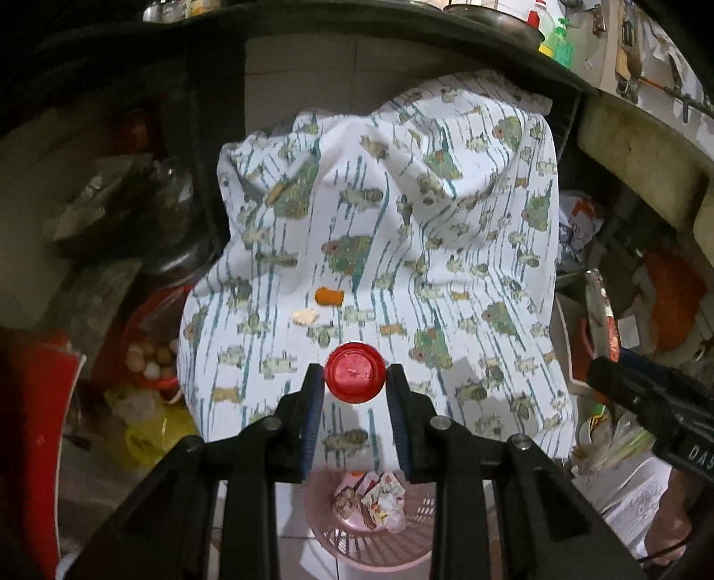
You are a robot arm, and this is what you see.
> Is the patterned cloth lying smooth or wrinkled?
wrinkled
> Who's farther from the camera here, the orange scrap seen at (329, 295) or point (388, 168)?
The orange scrap seen at (329, 295)
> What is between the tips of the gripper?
a round red cap or lid
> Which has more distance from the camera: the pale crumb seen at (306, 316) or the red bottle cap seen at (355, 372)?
The pale crumb
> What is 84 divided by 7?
12
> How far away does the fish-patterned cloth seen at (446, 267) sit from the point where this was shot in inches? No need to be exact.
About 18 inches
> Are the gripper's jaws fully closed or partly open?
partly open
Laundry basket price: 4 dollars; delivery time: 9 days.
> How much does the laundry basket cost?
The laundry basket costs 4 dollars.
